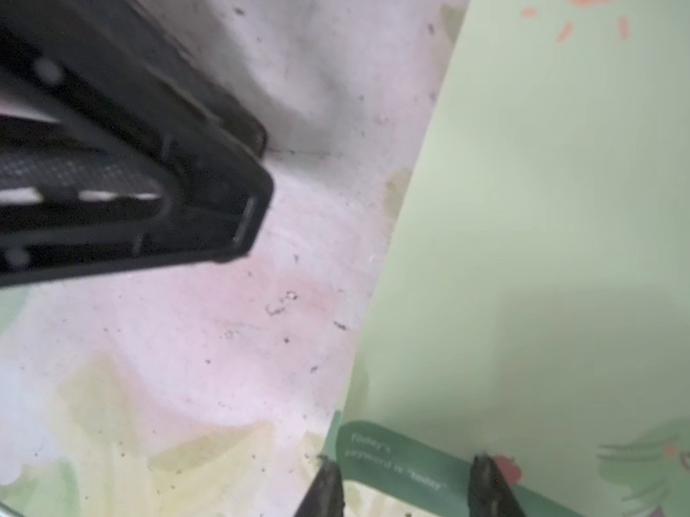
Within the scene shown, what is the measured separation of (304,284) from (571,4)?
74 millimetres

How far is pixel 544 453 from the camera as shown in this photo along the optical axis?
0.283 feet

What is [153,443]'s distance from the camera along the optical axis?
0.446ft

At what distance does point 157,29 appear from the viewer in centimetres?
8.4

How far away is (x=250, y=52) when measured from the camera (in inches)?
3.60

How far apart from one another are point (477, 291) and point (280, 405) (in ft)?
0.209

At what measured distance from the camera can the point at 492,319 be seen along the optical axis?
0.081 metres

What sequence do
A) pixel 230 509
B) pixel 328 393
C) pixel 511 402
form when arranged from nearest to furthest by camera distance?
pixel 511 402
pixel 328 393
pixel 230 509

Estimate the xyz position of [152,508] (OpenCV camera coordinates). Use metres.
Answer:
(-0.057, 0.071, 0.145)

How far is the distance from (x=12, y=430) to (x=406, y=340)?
0.134 m

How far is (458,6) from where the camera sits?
0.253 ft

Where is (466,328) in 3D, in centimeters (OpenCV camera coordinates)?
(2.4, 1.3, 8.3)

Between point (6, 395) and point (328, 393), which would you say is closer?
point (328, 393)

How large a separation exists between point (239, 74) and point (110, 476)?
12.0 centimetres

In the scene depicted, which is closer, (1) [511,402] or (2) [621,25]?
(2) [621,25]

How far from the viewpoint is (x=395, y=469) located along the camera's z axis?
9.9 centimetres

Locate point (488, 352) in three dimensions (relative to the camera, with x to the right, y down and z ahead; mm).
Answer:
(28, 17, 83)

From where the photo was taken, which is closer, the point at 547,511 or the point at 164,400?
the point at 547,511

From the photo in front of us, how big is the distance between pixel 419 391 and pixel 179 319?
0.212 feet

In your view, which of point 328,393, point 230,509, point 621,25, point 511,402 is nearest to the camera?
point 621,25

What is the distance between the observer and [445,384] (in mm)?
88

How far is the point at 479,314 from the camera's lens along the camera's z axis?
0.266 feet

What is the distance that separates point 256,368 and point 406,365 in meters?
0.045
